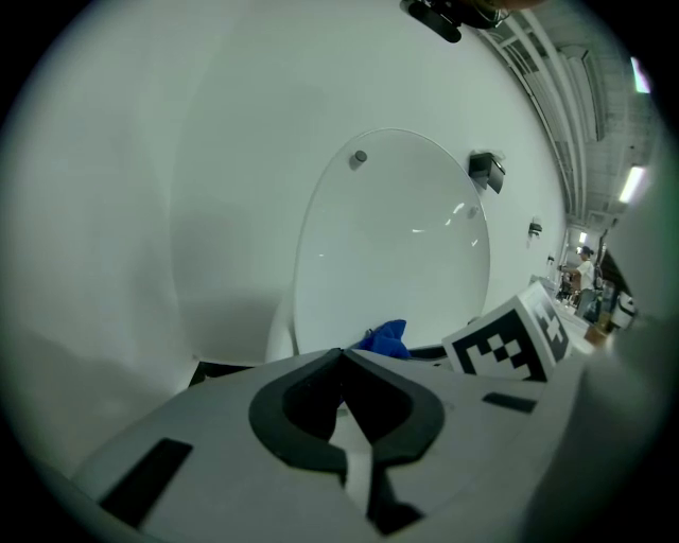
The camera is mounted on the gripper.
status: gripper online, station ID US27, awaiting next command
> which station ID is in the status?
The station ID is US27.
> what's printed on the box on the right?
It has black-and-white square fiducial-style patterns on its faces.
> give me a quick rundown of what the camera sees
It's a fisheye view over a white surface, with dark gripper jaws in the foreground and a rounded white panel against a white wall. A crumpled blue item sits near the base of the panel, with a black-and-white marker box to its right. Far off on the right there's a person in a workspace under ceiling lights and pipes.
> Checking: how far is the blue cloth at (385, 340) from my camera right now?
The depth is 196 mm.
> Estimate the distance from the camera to the surface at (282, 381).
About 63 mm.
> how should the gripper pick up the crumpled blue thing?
Pinch a raised fold from above and close gently, since it looks soft and crumpled.
